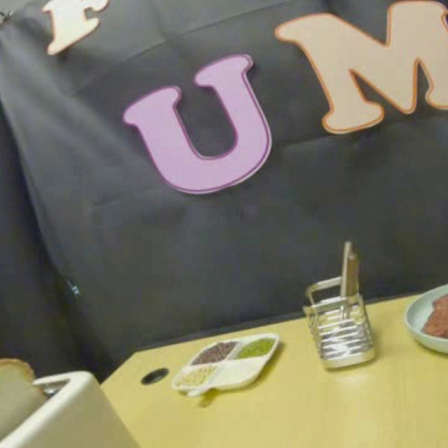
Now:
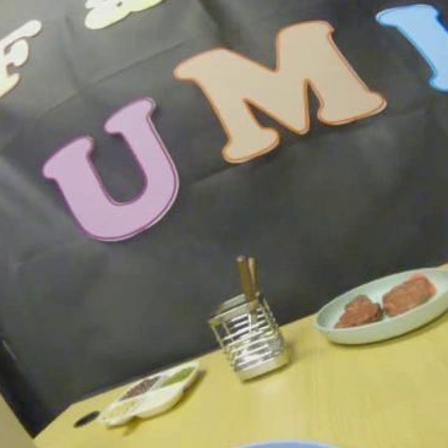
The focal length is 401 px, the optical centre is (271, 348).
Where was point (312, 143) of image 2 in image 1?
[417, 124]
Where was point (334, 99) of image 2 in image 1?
[445, 84]
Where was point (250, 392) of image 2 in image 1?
[334, 384]
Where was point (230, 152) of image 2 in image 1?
[331, 122]
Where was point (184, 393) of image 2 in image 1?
[263, 369]
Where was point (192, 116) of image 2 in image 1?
[292, 79]
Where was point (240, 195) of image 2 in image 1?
[335, 164]
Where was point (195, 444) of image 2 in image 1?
[278, 436]
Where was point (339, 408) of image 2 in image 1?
[427, 426]
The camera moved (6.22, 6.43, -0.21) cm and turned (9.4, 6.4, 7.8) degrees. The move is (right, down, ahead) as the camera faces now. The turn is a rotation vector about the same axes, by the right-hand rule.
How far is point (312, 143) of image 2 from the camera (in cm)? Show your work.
In image 1: (417, 124)
Lens distortion: too large to triangulate
Depth ≈ 71.0 cm
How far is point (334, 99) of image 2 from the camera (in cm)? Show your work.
In image 1: (445, 84)
Lens distortion: too large to triangulate
Depth ≈ 66.6 cm
